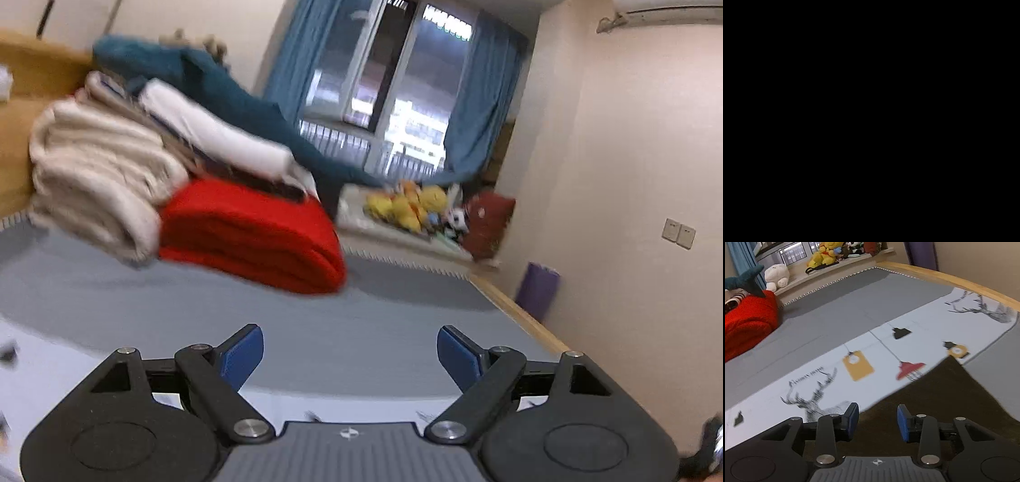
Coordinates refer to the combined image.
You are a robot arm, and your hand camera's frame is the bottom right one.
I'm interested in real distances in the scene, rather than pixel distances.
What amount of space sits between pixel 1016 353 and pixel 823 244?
168.6cm

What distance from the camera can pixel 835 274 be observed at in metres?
1.305

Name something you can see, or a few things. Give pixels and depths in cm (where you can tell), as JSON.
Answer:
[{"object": "purple mat", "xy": [921, 251], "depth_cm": 110.4}, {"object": "blue shark plush", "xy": [726, 285]}, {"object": "dark brown pants", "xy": [958, 396], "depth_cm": 30.4}]

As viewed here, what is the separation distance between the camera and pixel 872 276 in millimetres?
1139

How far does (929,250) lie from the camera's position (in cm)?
109.8

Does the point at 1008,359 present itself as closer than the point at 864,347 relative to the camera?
Yes

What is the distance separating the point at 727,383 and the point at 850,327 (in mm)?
670

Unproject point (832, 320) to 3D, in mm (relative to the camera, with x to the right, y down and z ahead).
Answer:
(-176, -183, 760)

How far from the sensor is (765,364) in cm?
65.9

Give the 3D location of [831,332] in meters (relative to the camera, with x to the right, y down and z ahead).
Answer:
(-0.163, -0.115, 0.681)

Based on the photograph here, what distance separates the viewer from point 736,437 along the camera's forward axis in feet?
1.320

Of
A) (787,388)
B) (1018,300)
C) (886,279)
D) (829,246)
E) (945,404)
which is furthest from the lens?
(829,246)

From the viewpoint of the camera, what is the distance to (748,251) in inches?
50.25

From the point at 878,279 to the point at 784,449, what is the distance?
1.163 meters

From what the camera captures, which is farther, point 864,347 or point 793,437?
point 864,347

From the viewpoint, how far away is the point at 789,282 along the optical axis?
4.232 feet

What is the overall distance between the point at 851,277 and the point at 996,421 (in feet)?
4.486

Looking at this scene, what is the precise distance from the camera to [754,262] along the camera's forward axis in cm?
138.7
